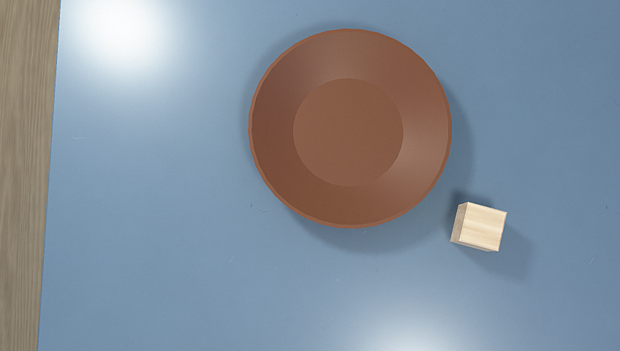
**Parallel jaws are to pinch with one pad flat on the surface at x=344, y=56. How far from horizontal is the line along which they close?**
~54 deg.

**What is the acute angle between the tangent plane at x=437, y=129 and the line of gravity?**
~54 deg.

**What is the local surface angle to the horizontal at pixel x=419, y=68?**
~35 deg.

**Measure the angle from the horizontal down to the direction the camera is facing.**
~82 deg.

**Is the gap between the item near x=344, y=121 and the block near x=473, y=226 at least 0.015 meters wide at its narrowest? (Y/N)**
Y.

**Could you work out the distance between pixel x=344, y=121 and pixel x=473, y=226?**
~0.137 meters.

